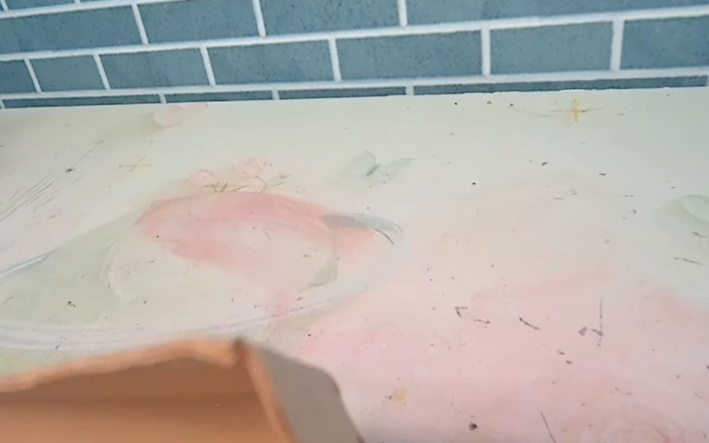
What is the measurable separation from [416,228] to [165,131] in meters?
0.272

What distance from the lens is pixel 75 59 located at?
24.14 inches

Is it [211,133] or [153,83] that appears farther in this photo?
[153,83]

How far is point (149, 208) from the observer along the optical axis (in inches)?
16.60

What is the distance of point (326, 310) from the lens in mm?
312

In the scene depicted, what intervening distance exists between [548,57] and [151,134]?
1.094 ft

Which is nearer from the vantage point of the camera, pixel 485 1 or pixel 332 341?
pixel 332 341

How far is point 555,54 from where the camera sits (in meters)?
0.485

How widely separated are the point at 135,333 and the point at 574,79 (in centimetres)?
37.0

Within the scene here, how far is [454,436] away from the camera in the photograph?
0.243m

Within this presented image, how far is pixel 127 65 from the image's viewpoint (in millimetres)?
600

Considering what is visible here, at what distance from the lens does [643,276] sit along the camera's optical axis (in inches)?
11.96

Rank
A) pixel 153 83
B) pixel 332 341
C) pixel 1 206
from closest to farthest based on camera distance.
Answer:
pixel 332 341 < pixel 1 206 < pixel 153 83

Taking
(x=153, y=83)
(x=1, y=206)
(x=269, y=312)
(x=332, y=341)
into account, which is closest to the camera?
(x=332, y=341)

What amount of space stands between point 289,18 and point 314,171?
0.165m

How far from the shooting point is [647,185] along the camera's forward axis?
1.202 ft

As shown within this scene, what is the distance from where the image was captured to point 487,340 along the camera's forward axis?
28.2 cm

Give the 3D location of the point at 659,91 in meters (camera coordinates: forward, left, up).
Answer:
(0.459, -0.218, 0.088)

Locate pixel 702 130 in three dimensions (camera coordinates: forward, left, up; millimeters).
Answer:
(406, -218, 54)

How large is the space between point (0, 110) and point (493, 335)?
1.968ft

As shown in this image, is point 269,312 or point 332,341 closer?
point 332,341

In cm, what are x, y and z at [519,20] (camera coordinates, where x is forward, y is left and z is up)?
(47.9, -12.4, 14.4)

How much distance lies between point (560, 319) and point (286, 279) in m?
0.140
